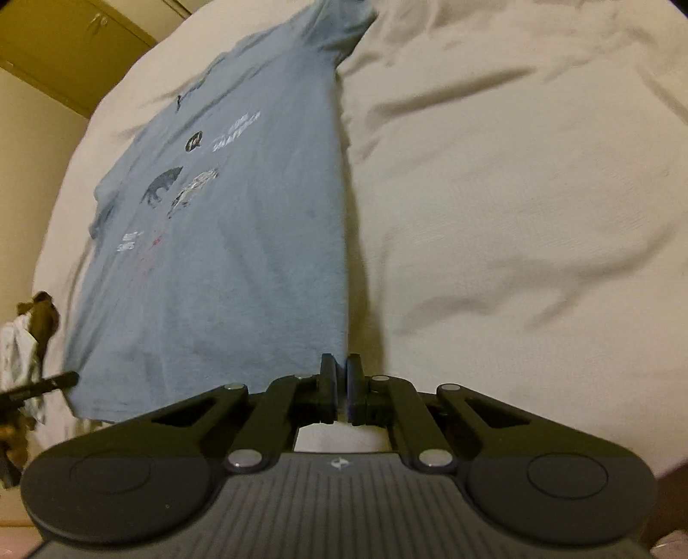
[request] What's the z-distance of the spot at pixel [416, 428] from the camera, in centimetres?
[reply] 6.8 cm
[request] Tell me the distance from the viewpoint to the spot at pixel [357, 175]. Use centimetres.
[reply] 24.9 cm
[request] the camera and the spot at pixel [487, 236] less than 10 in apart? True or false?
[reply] true
